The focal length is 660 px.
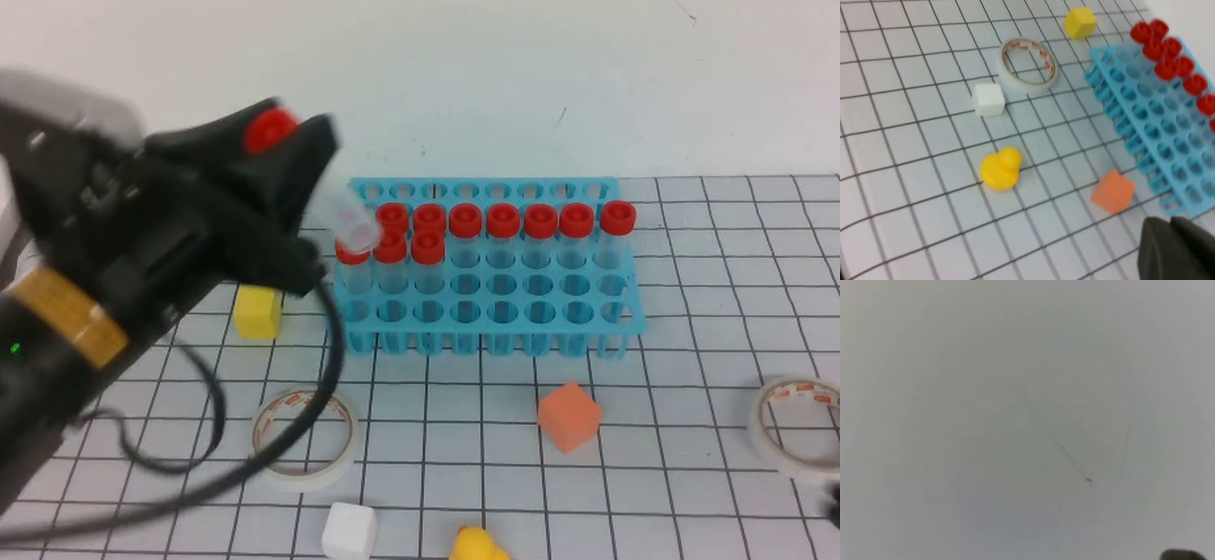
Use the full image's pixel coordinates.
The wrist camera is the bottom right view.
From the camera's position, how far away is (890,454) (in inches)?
18.11

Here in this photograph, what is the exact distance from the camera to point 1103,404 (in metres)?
0.527

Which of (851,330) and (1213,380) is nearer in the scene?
(851,330)

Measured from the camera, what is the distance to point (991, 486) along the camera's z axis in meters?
0.508

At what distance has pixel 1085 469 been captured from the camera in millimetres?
542

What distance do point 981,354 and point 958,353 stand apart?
17 millimetres

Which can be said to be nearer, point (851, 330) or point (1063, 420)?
point (851, 330)

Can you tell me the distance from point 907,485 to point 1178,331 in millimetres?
247

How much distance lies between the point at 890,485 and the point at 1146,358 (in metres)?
0.224

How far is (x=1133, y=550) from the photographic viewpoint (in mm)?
604

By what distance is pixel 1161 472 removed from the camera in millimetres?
586

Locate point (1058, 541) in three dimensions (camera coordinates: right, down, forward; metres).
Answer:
(0.026, 0.103, 0.557)

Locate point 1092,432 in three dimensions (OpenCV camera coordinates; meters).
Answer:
(0.052, 0.011, 0.532)

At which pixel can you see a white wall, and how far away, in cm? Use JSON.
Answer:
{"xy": [1005, 386], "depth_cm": 47.8}

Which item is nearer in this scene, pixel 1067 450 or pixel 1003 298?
pixel 1003 298

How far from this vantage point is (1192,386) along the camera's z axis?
0.566 meters

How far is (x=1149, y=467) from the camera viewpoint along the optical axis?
576mm

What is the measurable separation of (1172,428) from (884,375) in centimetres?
26.1
